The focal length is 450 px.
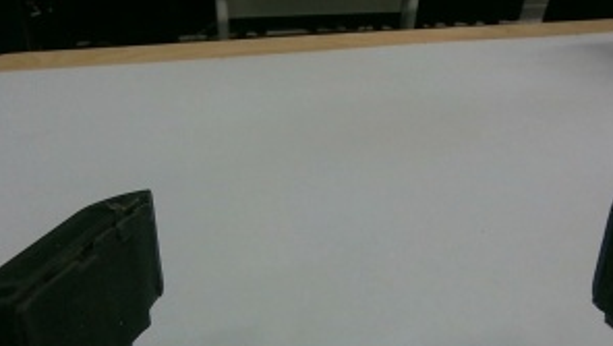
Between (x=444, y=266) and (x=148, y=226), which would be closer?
(x=148, y=226)

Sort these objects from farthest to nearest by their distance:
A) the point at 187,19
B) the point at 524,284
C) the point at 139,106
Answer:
the point at 187,19 > the point at 139,106 > the point at 524,284

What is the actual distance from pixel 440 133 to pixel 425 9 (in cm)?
228.0

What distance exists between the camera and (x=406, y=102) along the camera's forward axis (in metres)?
0.340

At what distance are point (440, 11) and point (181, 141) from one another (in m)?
2.390

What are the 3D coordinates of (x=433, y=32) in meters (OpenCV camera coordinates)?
(0.154, -0.170, 0.542)

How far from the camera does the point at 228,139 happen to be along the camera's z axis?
290mm

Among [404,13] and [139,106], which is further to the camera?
[404,13]

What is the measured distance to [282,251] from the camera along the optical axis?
210 millimetres

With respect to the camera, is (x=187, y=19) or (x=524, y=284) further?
(x=187, y=19)

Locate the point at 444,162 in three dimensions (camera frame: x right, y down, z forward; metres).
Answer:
(0.086, -0.006, 0.275)

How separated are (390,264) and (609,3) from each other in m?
1.524

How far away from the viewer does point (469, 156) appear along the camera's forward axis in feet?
0.925

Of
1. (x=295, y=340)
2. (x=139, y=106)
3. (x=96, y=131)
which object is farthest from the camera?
(x=139, y=106)

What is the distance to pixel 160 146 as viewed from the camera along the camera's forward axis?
0.923ft

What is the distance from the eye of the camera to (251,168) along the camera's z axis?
10.39 inches

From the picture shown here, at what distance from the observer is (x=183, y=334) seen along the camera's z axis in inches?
6.81

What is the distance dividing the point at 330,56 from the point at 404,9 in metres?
1.583

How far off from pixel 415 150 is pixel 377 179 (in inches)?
1.68

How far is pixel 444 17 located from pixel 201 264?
2501 millimetres

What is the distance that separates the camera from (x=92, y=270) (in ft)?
0.222

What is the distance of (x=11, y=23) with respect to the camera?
3.976 ft

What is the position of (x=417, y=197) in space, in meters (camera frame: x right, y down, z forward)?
(0.062, 0.014, 0.246)
